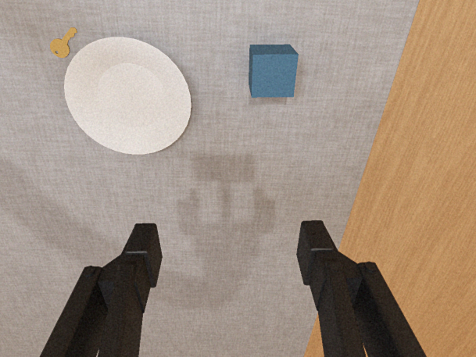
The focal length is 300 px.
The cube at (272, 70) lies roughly 9.6 inches from the fingertips.
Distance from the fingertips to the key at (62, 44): 14.0 inches.
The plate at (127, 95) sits 12.5 inches from the gripper's fingertips.
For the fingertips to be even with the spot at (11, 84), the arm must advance 11.4 inches.
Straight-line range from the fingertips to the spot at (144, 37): 12.3 inches.
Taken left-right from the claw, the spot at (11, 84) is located 11.6 inches to the left.
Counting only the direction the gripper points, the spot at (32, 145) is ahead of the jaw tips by 11.4 inches.
